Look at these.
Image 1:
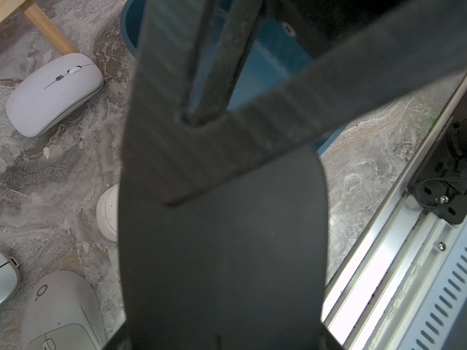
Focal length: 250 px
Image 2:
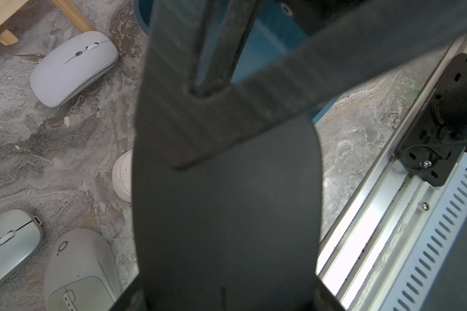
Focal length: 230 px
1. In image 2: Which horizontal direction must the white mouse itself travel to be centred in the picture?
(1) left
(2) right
2
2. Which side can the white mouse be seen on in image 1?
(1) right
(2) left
2
